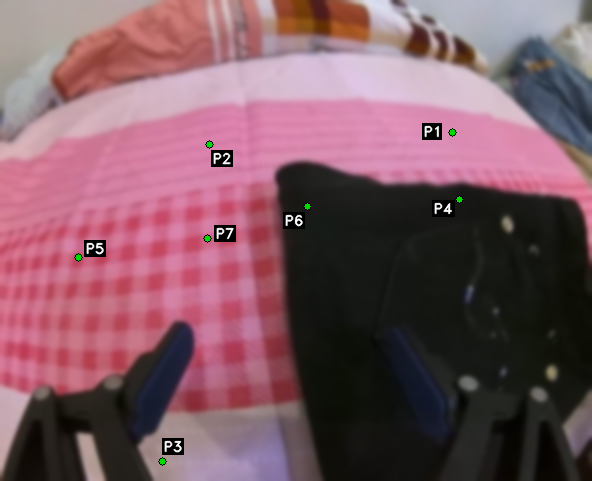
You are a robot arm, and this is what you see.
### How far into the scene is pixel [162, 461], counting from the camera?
0.11 metres

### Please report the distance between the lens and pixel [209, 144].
0.25 metres

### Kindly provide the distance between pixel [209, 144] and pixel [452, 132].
0.29 metres

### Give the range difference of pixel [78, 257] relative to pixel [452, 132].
-0.12 metres

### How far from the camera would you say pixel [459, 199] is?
0.18 metres

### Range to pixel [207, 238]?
0.19 metres

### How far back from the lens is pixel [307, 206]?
0.18 metres

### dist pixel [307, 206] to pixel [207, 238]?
0.07 metres

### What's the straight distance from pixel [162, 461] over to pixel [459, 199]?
0.26 metres

